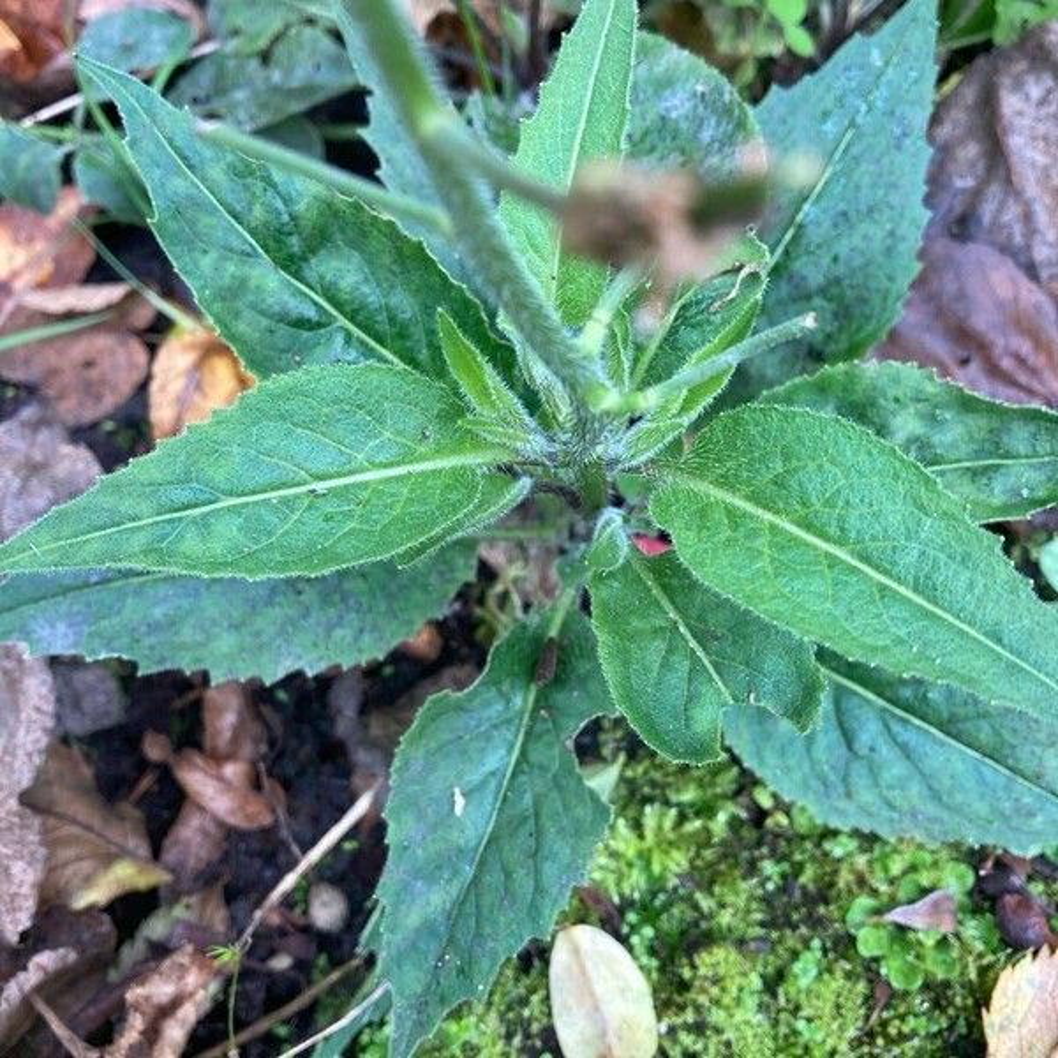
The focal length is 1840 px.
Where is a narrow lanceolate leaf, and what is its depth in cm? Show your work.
Position in the image: (286, 251)
Opposite edges: (81, 67), (501, 357)
Apparent size = sqrt((501 - 81)**2 + (357 - 67)**2) = 510 px
Physical size ~ 10.5 cm
Distance from the camera = focal length * physical size / apparent size = 1840 * 10.5 / 510 = 37.9 cm
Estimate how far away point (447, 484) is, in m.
0.34
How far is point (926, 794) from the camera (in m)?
0.41
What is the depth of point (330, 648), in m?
0.41
